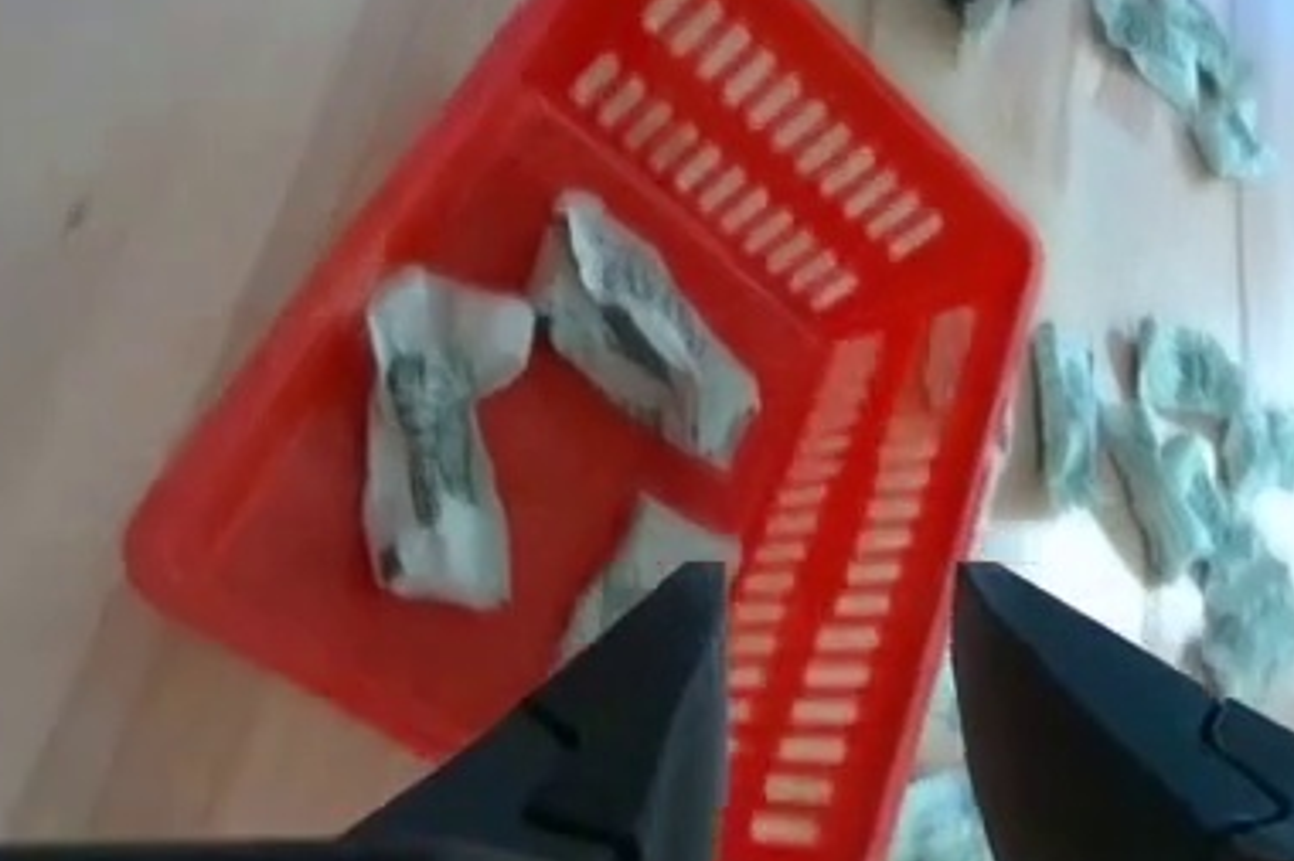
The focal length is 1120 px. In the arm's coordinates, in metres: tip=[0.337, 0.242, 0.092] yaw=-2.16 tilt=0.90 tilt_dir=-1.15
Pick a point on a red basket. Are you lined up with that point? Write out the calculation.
Red basket: pixel (672, 93)
Where the gripper would land, going straight down: (480, 719)
Error right in the picture ~ 0.019 m
Error up in the picture ~ 0.122 m
Picture right, in the arm's axes = (cos(yaw), sin(yaw)) = (cos(-2.16), sin(-2.16)) = (-0.556, -0.831)
Picture up, in the arm's axes = (-sin(yaw), cos(yaw)) = (0.831, -0.556)
Move = error right * picture right + error up * picture up = 0.019 * (-0.556, -0.831) + 0.122 * (0.831, -0.556) = (0.091, -0.084) m
Target = tip + move = (0.337, 0.242) + (0.091, -0.084) = (0.428, 0.158) m
Distance to move = sqrt(0.091**2 + (-0.084)**2) = 0.124 m
Lined up (within 0.02 m)? 0.124 >= 0.02, so no
